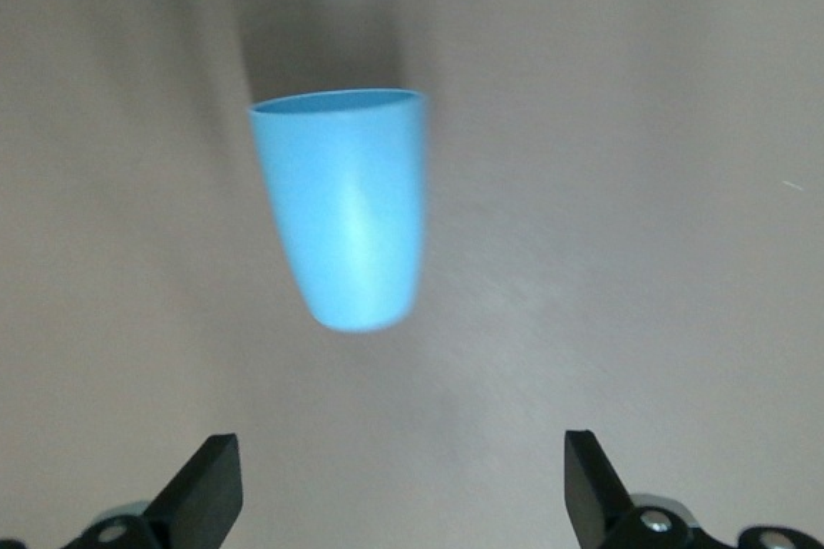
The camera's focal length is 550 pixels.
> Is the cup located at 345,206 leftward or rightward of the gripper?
Left.
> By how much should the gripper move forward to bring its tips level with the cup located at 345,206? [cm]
6.3 centimeters.
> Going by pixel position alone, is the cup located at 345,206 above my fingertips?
Yes.
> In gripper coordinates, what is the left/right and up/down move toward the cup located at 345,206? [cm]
2.6 centimeters to the left and 6.7 centimeters up.
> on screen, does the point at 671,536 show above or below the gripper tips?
Below.
